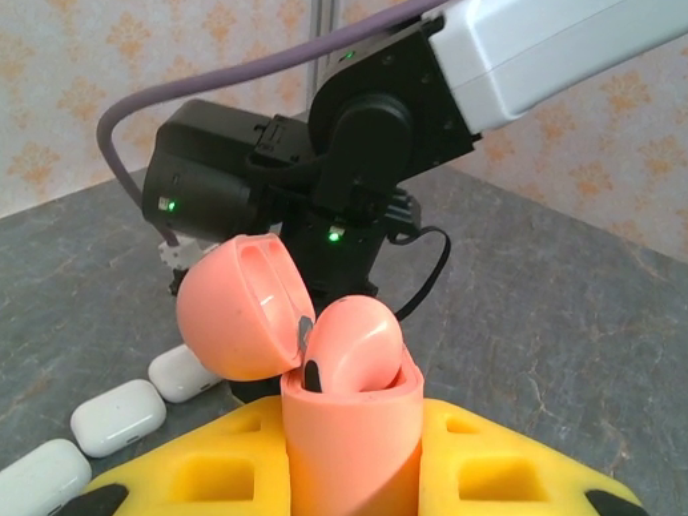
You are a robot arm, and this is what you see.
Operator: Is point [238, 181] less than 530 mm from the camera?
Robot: yep
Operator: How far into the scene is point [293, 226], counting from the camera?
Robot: 273 mm
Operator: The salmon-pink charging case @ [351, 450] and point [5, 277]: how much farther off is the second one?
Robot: 430 mm
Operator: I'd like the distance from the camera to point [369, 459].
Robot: 69 mm
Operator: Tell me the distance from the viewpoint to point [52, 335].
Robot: 446 mm
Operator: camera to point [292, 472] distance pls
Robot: 73 mm
